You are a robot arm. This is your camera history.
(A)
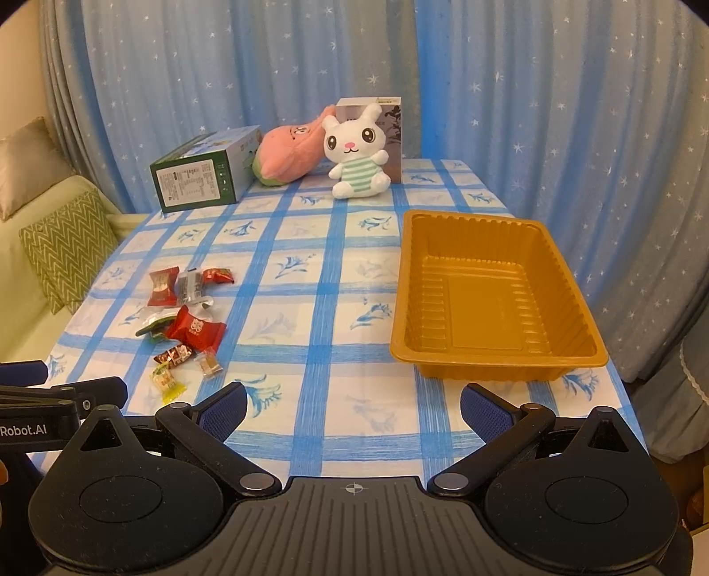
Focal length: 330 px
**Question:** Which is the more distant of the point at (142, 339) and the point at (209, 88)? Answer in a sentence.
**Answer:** Of the point at (142, 339) and the point at (209, 88), the one farther from the camera is the point at (209, 88).

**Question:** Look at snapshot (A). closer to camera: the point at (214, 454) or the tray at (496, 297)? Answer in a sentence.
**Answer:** Between the point at (214, 454) and the tray at (496, 297), the lens is nearest to the point at (214, 454).

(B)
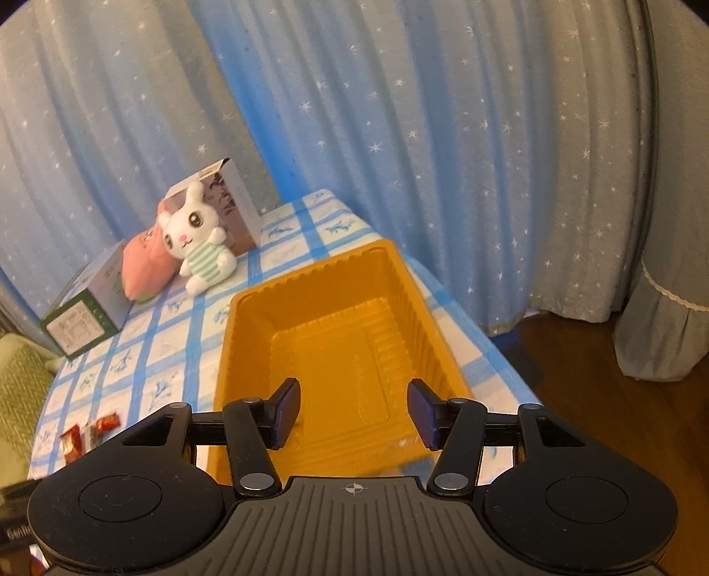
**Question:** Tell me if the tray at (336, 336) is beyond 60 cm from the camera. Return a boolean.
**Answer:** False

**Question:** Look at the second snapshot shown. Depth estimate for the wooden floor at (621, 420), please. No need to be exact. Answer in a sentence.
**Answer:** The camera sees the wooden floor at (621, 420) at a depth of 81 cm.

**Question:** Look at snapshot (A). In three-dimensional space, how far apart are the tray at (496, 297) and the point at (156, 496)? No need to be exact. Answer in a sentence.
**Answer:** The tray at (496, 297) and the point at (156, 496) sit about 44 cm from each other.

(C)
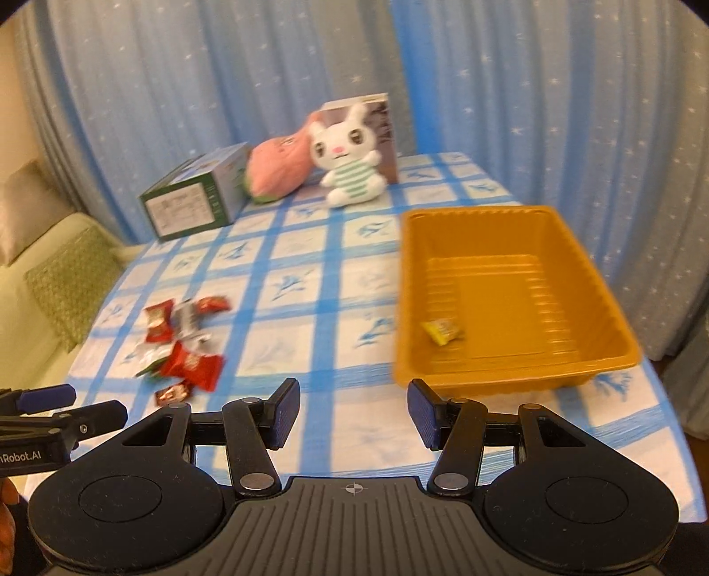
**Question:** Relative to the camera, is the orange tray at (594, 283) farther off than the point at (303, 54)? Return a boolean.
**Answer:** False

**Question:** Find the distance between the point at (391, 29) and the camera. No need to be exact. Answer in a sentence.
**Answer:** The image puts the point at (391, 29) at a depth of 59 cm.

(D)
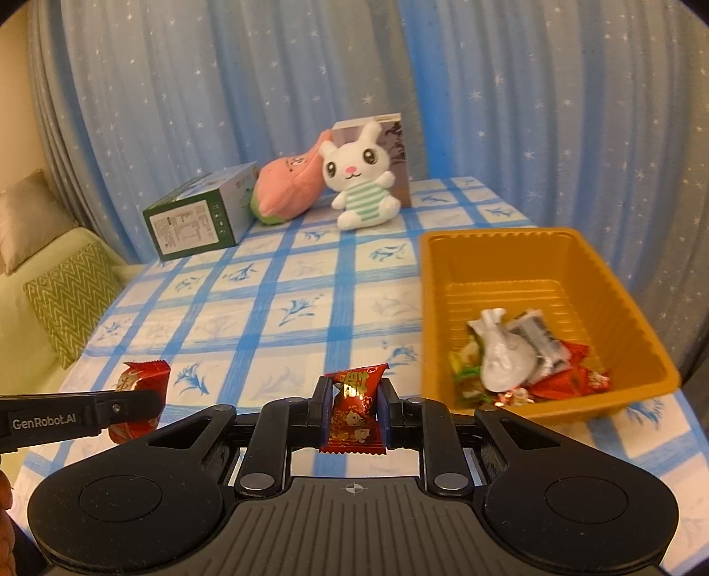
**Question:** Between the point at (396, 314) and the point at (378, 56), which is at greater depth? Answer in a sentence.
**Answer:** Of the point at (396, 314) and the point at (378, 56), the one sitting further away is the point at (378, 56).

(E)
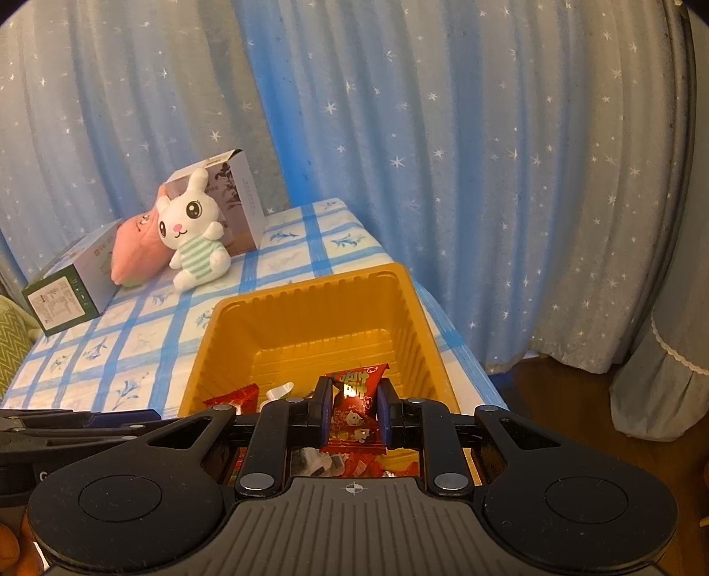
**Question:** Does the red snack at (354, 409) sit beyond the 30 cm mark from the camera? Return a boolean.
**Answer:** False

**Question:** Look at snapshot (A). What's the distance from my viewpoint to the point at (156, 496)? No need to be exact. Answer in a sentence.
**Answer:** The z-distance from the camera to the point at (156, 496) is 5 cm.

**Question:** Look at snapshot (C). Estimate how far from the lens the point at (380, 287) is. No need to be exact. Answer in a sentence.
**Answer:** The point at (380, 287) lies at roughly 43 cm from the camera.

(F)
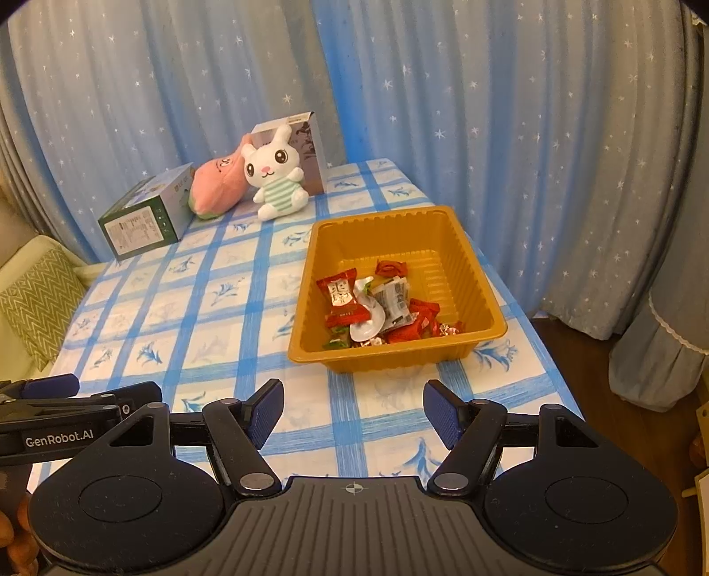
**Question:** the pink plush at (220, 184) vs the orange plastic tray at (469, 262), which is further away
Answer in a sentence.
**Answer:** Seen from the camera, of the pink plush at (220, 184) and the orange plastic tray at (469, 262) the further one is the pink plush.

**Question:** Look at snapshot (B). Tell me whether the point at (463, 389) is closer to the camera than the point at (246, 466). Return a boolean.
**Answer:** False

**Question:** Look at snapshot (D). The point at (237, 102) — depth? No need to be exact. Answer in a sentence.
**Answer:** The estimated depth of the point at (237, 102) from the camera is 82 cm.

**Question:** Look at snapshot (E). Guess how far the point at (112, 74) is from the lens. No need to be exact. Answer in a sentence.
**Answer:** In camera coordinates, the point at (112, 74) has a depth of 53 cm.

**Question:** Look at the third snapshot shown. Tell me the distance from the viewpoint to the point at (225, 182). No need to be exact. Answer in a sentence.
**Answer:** The point at (225, 182) is at a depth of 64 cm.

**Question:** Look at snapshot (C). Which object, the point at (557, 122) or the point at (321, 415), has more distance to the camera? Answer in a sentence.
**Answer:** Depth comparison of the point at (557, 122) and the point at (321, 415): the farther is the point at (557, 122).

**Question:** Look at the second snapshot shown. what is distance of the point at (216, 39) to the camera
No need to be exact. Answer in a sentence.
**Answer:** The depth of the point at (216, 39) is 55 cm.

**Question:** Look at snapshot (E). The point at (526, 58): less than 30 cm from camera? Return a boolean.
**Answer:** False

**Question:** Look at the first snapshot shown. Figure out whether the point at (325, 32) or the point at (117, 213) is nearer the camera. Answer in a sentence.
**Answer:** Comparing how far the point at (117, 213) and the point at (325, 32) are from the camera, the nearer is the point at (325, 32).

